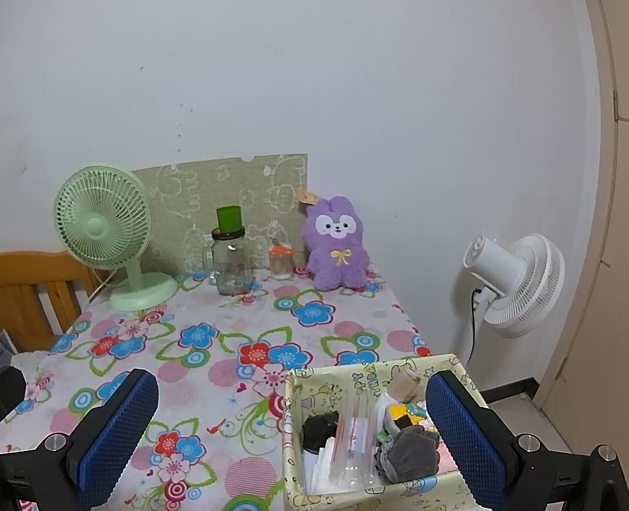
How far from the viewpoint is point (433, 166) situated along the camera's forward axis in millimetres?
787

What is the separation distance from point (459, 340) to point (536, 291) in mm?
429

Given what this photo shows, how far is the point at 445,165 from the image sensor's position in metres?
0.788

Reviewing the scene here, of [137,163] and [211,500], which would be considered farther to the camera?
[137,163]

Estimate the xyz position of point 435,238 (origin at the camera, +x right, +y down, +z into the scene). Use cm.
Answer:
(33.6, -5.0, 85.7)

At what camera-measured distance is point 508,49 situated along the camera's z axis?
677 millimetres

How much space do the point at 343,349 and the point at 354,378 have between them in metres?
0.182

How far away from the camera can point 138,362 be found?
46.4 centimetres

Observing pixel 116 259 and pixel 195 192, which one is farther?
pixel 195 192

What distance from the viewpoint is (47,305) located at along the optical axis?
74.9cm

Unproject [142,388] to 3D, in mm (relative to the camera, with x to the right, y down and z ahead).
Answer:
(-56, 43, 89)

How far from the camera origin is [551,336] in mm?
1062

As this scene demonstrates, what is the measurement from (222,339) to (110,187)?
34.6cm

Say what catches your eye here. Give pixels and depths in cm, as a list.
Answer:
- purple plush rabbit [337,246]: 69.6 cm
- grey cloth [410,451]: 22.4 cm
- yellow-green fabric box [363,499]: 18.2 cm
- white floor fan [518,282]: 70.2 cm

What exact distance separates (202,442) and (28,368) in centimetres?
57.9

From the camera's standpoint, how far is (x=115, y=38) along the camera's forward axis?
55.6 centimetres

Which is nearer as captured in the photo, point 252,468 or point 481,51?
point 252,468

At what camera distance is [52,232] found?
69.3 cm
